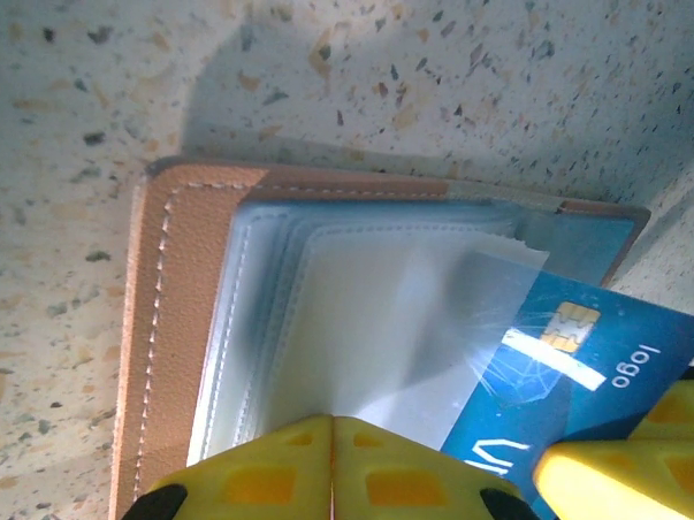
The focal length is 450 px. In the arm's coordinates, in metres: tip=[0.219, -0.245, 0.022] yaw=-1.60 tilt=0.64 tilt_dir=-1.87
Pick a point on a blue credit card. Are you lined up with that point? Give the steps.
Blue credit card: at (587, 357)
Going straight down, the gripper lands at: (297, 397)
Error right in the picture ~ 0.056 m
Error up in the picture ~ 0.009 m
Picture right, in the arm's axes = (cos(yaw), sin(yaw)) = (cos(-1.60), sin(-1.60)) = (-0.029, -1.000)
Picture up, in the arm's axes = (-sin(yaw), cos(yaw)) = (1.000, -0.029)
Move = error right * picture right + error up * picture up = 0.056 * (-0.029, -1.000) + 0.009 * (1.000, -0.029) = (0.007, -0.056) m
New position = tip + move = (0.219, -0.245) + (0.007, -0.056) = (0.226, -0.301) m
Distance to move = sqrt(0.007**2 + (-0.056)**2) = 0.056 m
Lined up (within 0.02 m)? 0.056 >= 0.02, so no
